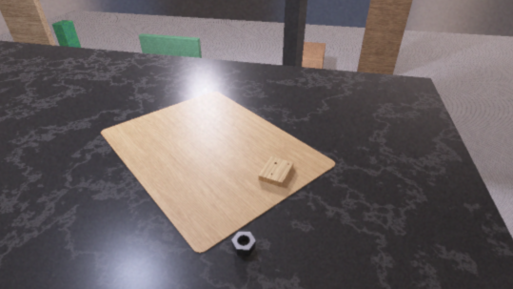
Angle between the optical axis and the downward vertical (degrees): 54
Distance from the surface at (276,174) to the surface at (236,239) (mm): 172
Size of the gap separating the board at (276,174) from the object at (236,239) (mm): 131
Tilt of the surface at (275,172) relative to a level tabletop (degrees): 0
